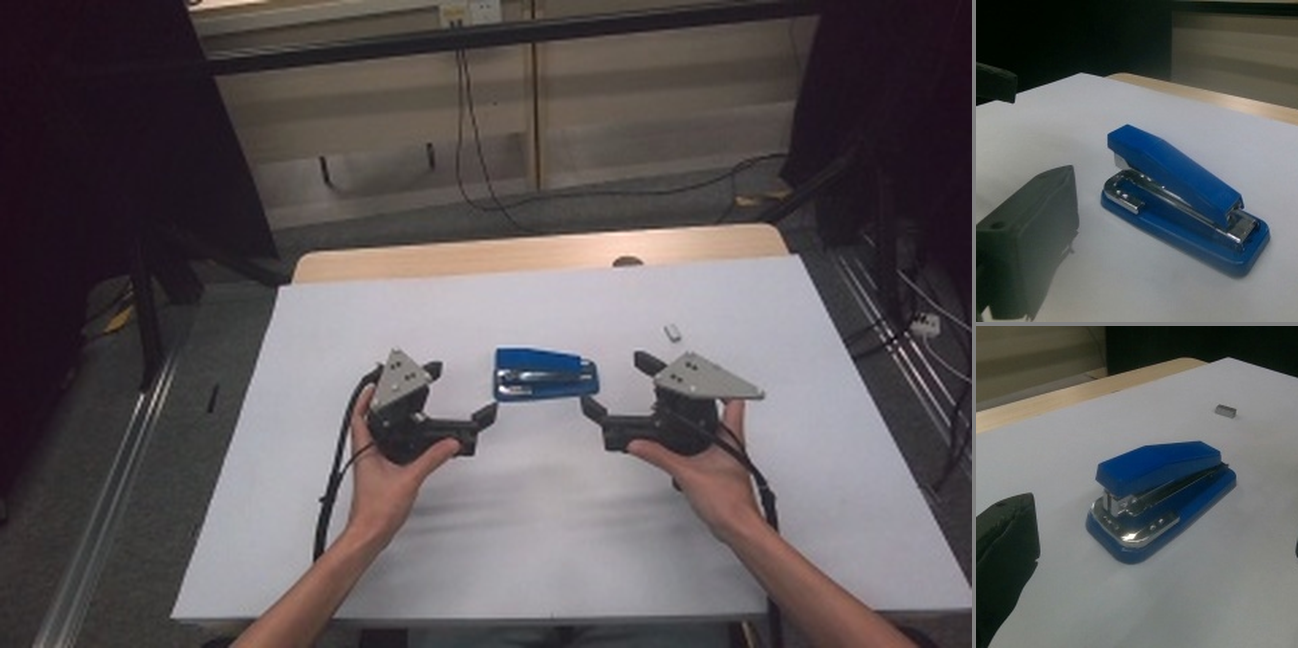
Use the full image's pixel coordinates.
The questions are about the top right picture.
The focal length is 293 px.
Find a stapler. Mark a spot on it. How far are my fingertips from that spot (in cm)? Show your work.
Where the fingertips would meet: at (1194, 177), depth ≈ 11.2 cm
Stapler: at (1183, 196), depth ≈ 19.8 cm
Forward = object depth − fingertip depth = 19.8 − 11.2 = 8.6 cm
Right of the fingertips ≈ -0.1 cm
Down from the fingertips ≈ 1.8 cm
Distance = √(forward² + right² + down²) = √(8.6² + (-0.1)² + 1.8²) = 8.8 cm
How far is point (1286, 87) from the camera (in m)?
1.365
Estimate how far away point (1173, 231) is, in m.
0.203
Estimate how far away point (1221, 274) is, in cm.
18.4
